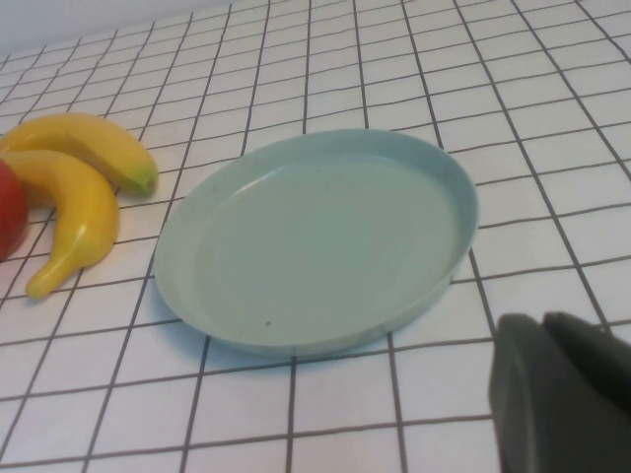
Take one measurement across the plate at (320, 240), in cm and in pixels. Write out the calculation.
True size ≈ 18.0 cm
Edges: (159, 287), (476, 200)
Apparent size = √((476 - 159)² + (287 - 200)²) = 329 px
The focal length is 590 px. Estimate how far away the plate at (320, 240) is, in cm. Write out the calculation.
Distance = focal length · true size / apparent size = 590 · 18.0 / 329 = 32.3 cm
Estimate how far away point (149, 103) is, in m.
0.542
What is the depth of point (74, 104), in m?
0.575
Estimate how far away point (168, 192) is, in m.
0.423
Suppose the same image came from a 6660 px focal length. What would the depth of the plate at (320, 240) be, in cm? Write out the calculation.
Distance = focal length · true size / apparent size = 6660 · 18.0 / 329 = 364.4 cm
